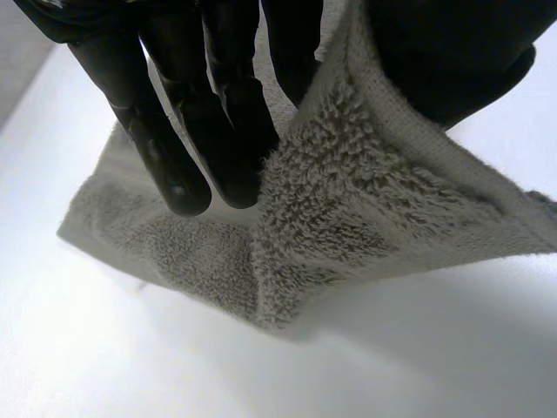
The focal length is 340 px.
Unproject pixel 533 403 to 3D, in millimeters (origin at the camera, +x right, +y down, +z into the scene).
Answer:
(181, 136, 241)

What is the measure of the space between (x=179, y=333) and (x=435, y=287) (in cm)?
24.1

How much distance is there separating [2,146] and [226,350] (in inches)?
21.26

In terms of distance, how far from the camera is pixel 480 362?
0.850ft

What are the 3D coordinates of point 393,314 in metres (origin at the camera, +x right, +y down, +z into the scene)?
(0.097, 0.087, 0.288)

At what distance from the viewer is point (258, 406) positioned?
29.1 cm

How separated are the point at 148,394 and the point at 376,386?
0.211m

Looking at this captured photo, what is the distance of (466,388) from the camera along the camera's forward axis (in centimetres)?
25.5

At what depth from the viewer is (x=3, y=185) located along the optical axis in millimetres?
522

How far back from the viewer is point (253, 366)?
304 mm

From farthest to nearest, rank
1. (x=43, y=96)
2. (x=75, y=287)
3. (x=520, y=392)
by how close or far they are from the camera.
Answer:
(x=43, y=96) > (x=75, y=287) > (x=520, y=392)

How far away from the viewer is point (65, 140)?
50.6 centimetres

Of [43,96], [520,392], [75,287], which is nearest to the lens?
[520,392]

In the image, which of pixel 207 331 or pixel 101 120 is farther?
pixel 101 120

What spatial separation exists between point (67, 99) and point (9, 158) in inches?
5.28

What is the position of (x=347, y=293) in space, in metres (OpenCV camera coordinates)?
(0.061, 0.072, 0.304)

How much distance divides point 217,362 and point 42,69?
0.625 m

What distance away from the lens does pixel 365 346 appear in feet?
0.935

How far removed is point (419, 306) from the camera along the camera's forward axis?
0.285m

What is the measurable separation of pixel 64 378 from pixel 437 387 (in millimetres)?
360

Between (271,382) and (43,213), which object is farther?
(43,213)

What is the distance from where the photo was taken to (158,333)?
1.121 ft

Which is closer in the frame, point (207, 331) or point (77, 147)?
point (207, 331)
